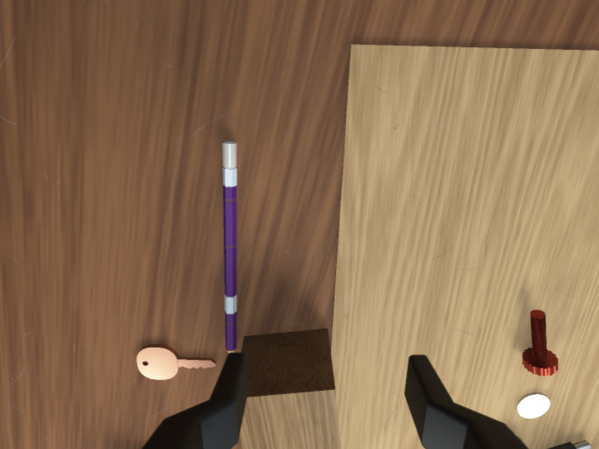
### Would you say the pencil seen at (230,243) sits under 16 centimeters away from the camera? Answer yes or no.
No.

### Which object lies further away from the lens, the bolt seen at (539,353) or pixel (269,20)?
bolt seen at (539,353)

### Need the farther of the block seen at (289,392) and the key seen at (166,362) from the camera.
key

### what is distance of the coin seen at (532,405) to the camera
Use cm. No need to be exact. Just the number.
25

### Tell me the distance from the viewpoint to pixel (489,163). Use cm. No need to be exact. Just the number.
19

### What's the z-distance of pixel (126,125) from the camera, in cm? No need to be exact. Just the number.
19

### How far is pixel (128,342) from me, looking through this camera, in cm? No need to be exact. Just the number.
24

